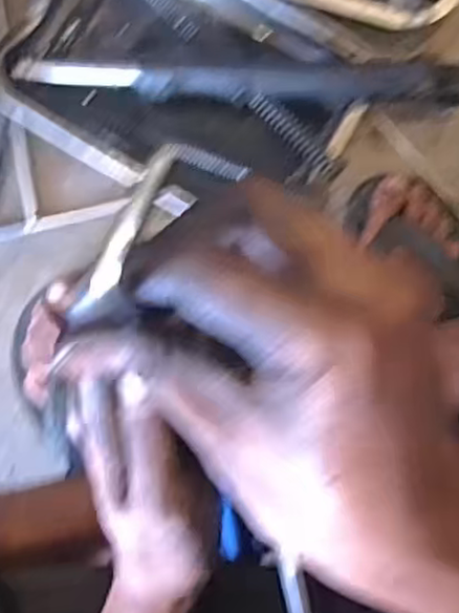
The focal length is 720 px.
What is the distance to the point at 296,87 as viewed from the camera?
0.620 m

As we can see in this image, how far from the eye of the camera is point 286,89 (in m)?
0.624

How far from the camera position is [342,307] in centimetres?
18.0

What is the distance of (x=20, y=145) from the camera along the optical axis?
67.6 centimetres

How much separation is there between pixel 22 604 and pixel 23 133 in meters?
0.405

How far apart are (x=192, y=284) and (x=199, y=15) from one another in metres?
0.550

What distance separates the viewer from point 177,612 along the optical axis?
0.359 m

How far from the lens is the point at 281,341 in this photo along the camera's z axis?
180mm

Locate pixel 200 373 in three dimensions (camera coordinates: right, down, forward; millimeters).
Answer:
(-8, 18, 208)

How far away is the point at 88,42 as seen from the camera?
26.42 inches

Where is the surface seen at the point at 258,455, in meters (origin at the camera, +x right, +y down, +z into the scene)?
(0.008, 0.038, 0.201)

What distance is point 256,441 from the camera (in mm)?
200

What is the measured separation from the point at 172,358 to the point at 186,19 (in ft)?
1.769

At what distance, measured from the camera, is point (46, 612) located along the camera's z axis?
0.444m

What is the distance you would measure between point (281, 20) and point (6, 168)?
294 millimetres

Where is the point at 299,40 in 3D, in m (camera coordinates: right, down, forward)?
(0.065, -0.247, 0.643)
